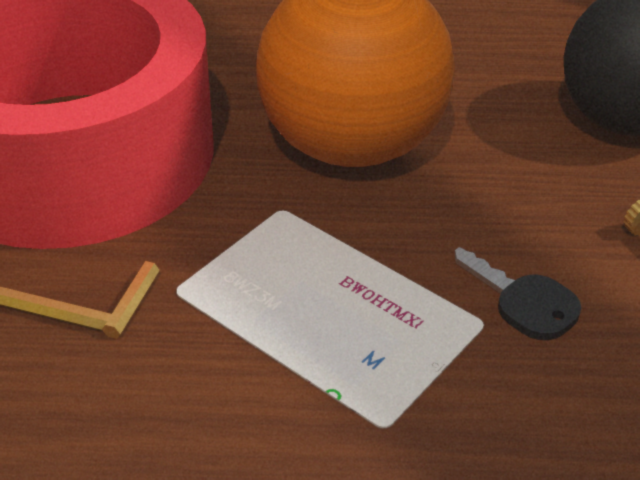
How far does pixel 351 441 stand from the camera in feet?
0.923

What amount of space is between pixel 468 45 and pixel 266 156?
11.8 cm

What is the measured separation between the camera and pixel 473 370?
0.988 feet

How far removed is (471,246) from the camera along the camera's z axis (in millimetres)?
342

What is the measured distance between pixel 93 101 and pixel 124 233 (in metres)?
0.049

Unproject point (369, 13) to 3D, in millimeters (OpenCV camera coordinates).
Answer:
(16, -75, 330)

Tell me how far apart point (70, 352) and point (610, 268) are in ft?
0.585

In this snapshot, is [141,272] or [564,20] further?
[564,20]

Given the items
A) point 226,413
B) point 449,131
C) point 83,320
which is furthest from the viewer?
point 449,131

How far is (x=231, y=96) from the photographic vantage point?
0.406m

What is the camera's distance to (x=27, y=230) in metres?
0.332

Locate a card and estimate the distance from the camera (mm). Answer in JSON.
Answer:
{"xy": [332, 316], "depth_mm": 315}

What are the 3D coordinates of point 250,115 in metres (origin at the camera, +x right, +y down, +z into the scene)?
(-0.028, -0.050, 0.396)

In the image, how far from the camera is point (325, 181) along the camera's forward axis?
1.202 feet

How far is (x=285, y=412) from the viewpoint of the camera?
28.8cm

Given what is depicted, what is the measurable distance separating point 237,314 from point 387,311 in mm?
48

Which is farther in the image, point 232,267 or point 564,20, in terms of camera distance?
point 564,20

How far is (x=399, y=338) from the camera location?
309 millimetres
